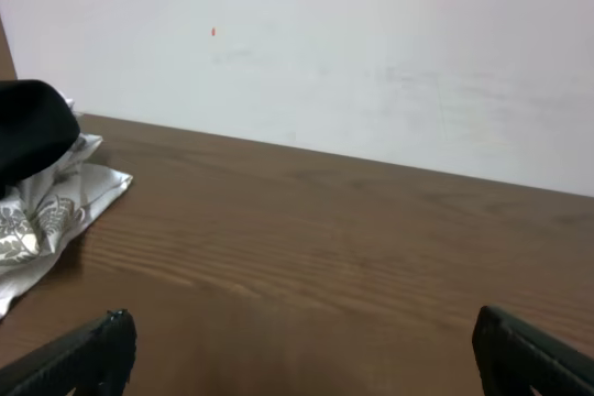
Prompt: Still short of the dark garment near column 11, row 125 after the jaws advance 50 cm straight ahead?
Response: no

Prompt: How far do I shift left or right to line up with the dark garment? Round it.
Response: left by 23 cm

